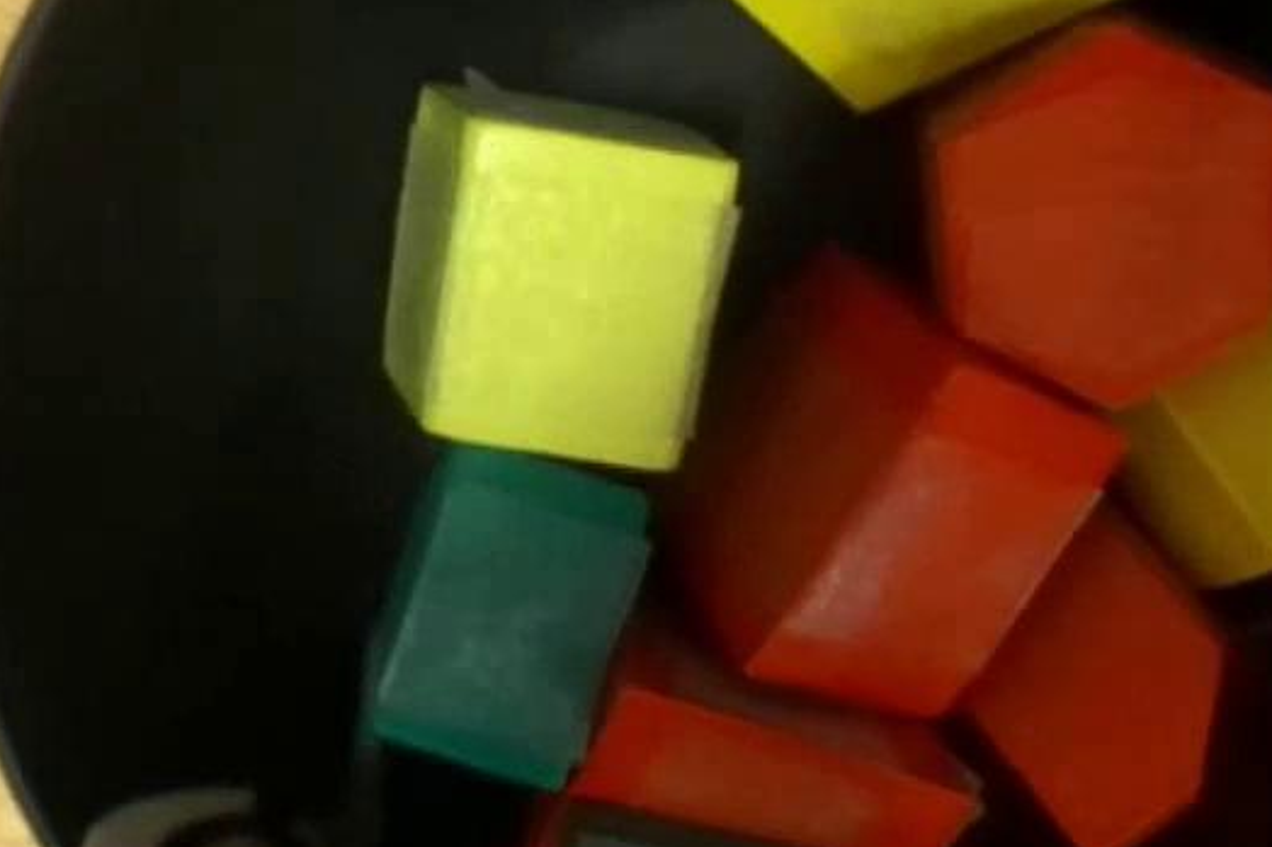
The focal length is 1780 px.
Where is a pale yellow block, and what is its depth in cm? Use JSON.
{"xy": [561, 282], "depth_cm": 18.4}
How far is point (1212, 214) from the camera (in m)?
0.177
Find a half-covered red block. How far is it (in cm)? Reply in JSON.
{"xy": [773, 787], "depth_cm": 19.0}
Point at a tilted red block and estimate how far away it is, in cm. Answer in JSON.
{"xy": [894, 518], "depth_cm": 18.4}
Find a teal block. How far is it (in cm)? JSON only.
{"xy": [508, 622], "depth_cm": 19.0}
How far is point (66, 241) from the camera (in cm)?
16.6
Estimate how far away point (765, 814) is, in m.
0.192
